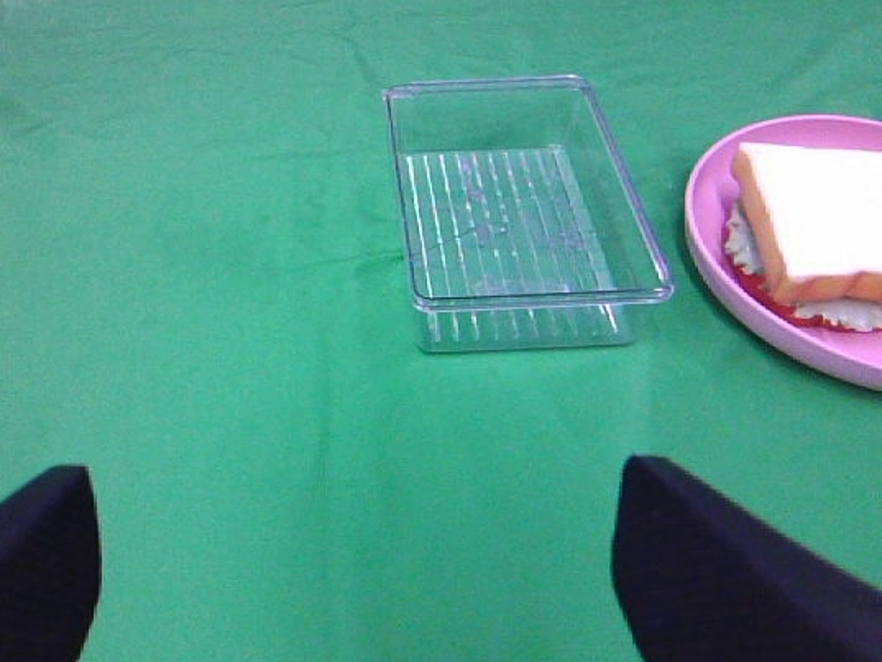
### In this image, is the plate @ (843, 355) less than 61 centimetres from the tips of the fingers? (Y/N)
Y.

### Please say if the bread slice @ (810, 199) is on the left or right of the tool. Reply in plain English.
The bread slice @ (810, 199) lies to the gripper's right.

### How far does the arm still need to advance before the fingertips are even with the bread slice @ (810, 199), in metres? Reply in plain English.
Ignoring sideways offset, the bread slice @ (810, 199) is ahead of the fingertips along the approach axis by 0.33 metres.

